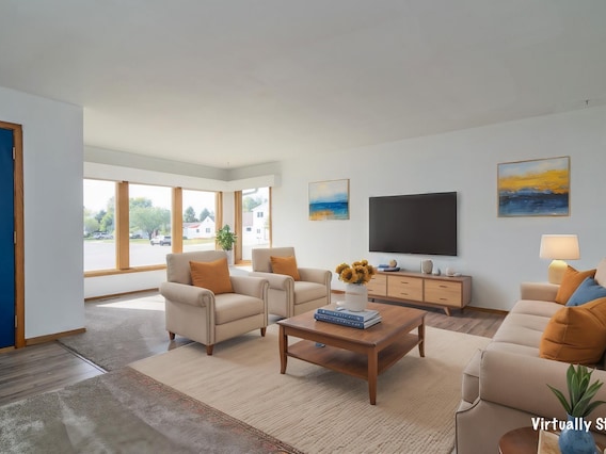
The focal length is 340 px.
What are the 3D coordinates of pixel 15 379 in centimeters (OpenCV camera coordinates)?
(-235, 125, 288)

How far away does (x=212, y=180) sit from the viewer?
25.2 ft

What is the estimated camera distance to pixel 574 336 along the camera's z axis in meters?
1.52

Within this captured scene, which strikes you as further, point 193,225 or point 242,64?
point 193,225

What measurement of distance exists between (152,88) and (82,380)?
2.72m

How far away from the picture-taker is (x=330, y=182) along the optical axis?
20.7 ft

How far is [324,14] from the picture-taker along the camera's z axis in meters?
2.22

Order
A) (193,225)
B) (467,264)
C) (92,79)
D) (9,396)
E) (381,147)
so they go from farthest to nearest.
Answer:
(193,225) > (381,147) > (467,264) > (92,79) > (9,396)

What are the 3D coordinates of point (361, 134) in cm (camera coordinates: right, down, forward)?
(89, -140, 511)

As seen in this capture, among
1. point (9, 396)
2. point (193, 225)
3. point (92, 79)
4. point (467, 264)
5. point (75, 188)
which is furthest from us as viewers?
point (193, 225)

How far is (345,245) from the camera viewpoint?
20.3ft

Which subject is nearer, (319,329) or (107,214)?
(319,329)

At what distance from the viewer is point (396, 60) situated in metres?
2.81

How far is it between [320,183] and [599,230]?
4172 millimetres

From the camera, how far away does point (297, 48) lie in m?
2.65

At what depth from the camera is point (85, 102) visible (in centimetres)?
392

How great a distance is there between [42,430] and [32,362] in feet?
4.56

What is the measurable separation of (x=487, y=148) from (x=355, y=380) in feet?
12.1

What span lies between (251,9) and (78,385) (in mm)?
3052

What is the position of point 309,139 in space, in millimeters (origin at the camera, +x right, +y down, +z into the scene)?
(118, -1397, 5382)

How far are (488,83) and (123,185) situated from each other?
609 centimetres

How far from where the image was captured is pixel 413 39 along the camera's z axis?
2504 mm

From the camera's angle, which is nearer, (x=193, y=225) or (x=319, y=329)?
(x=319, y=329)
